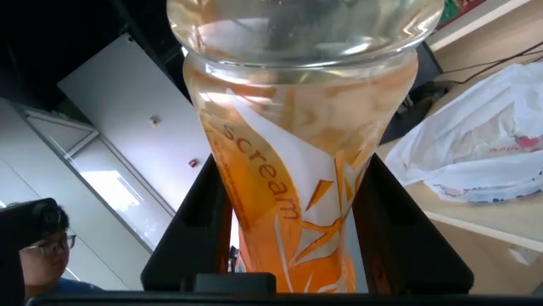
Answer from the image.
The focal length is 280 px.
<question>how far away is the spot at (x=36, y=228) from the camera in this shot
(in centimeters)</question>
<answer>It's about 19.5 centimeters away.</answer>
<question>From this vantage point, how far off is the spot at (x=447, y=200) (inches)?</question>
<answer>Maybe 19.1 inches.</answer>
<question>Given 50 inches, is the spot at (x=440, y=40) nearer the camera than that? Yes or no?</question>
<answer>Yes.</answer>
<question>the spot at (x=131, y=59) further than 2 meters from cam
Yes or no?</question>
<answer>Yes.</answer>
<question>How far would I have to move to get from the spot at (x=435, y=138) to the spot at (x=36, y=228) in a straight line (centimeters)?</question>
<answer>They're about 67.3 centimeters apart.</answer>
